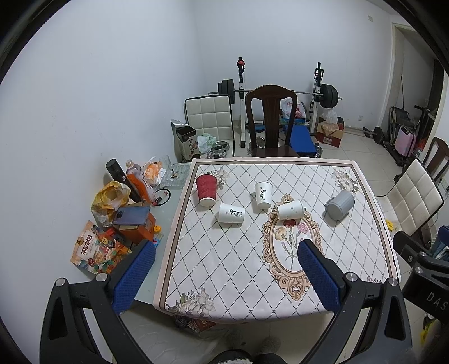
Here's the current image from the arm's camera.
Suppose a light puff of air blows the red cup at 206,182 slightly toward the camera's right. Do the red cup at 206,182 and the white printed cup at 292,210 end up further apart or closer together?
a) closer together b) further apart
a
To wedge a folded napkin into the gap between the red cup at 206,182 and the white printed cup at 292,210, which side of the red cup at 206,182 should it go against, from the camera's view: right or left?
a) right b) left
a
